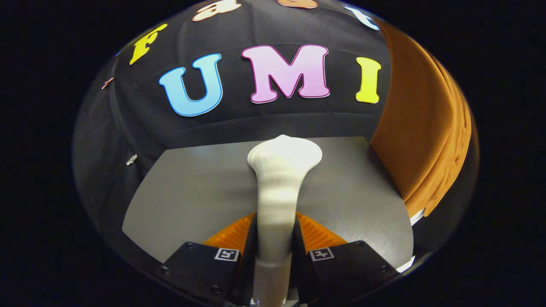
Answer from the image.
depth of the spot at (252, 176)	199 mm
viewer distance to the grey table at (191, 192)	183 mm
camera range to the spot at (348, 72)	412 mm
